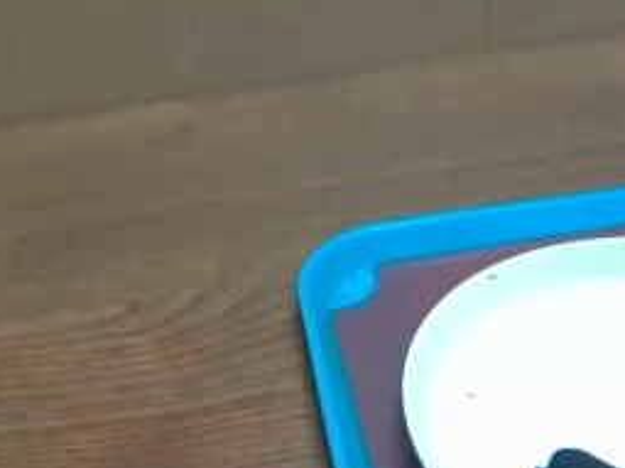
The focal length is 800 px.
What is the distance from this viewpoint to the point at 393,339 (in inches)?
14.12

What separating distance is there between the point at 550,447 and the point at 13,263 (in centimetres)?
29.0

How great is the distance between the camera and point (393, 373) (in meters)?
0.340

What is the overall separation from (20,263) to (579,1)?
43.8 centimetres

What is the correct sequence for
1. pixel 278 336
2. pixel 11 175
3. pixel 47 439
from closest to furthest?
pixel 47 439
pixel 278 336
pixel 11 175

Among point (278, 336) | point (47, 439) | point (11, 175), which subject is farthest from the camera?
point (11, 175)

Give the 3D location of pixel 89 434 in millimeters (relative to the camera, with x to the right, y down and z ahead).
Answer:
(-93, 84, 324)

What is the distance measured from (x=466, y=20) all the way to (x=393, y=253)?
0.904 ft

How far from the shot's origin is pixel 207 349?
1.194 ft

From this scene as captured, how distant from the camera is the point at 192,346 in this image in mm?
366

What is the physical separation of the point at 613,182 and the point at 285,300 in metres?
0.187

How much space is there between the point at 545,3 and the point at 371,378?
1.250ft

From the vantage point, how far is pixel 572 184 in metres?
0.451

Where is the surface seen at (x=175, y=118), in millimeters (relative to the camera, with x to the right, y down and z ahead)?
(-101, -84, 574)

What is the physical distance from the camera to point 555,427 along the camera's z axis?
30.9cm

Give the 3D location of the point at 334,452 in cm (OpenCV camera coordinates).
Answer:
(0.6, 7.7, 29.3)

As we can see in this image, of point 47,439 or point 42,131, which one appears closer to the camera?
point 47,439

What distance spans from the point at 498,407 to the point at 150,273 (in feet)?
0.615

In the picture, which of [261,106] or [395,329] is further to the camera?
[261,106]

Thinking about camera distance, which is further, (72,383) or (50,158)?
(50,158)

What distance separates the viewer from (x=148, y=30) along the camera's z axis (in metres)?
0.584

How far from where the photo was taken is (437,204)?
1.469ft

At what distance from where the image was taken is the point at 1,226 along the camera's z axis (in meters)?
0.471
